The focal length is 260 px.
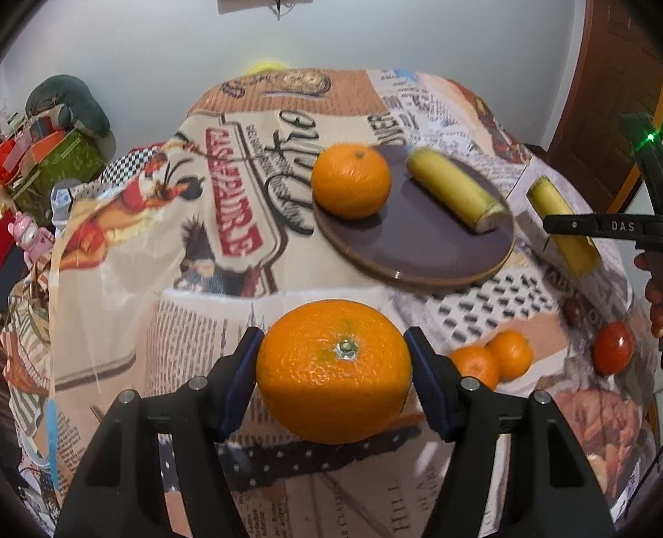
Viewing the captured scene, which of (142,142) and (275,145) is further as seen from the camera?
(142,142)

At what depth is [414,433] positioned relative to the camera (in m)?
0.123

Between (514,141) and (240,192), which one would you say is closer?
(240,192)

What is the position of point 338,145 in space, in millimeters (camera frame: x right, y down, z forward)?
(5, -102, 200)

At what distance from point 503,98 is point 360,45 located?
1.024m

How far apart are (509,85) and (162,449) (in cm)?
204.9

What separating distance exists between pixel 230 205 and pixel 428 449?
0.257m

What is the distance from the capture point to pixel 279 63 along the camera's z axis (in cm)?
91.7

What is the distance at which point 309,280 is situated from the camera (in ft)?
0.616

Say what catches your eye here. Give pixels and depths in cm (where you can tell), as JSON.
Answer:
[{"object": "dark round plate", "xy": [420, 244], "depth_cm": 20.8}, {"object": "red tomato", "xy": [613, 347]}, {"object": "printed tablecloth", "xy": [163, 244], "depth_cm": 19.7}]

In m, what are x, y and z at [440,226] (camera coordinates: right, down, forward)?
(0.098, -0.038, 0.221)

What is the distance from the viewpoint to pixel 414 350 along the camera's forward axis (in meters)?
0.095

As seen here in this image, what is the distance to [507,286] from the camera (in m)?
0.182

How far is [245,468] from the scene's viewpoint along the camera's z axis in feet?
0.342

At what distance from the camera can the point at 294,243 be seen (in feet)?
0.674

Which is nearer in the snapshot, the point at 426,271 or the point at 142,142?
the point at 426,271

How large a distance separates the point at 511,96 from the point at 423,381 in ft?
6.467

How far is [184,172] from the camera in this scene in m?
0.256
